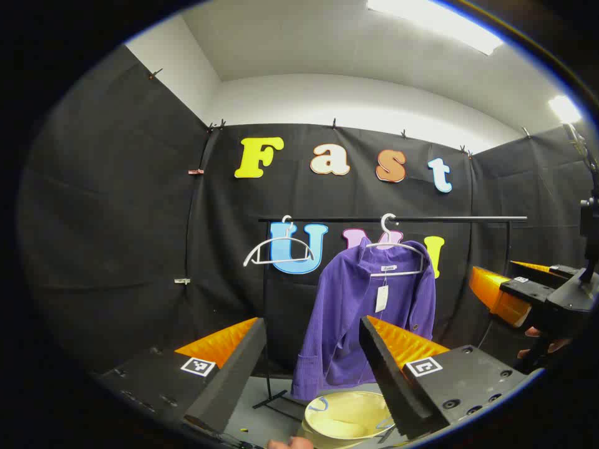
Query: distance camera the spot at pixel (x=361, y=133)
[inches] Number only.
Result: 45.2
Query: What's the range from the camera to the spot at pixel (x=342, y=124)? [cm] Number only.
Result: 118.8
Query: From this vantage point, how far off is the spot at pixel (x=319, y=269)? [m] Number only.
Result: 1.060
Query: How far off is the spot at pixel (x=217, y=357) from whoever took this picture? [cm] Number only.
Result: 8.1
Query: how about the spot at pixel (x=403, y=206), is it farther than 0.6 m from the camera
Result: yes
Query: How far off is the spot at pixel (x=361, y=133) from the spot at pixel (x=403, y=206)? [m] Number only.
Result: 0.609
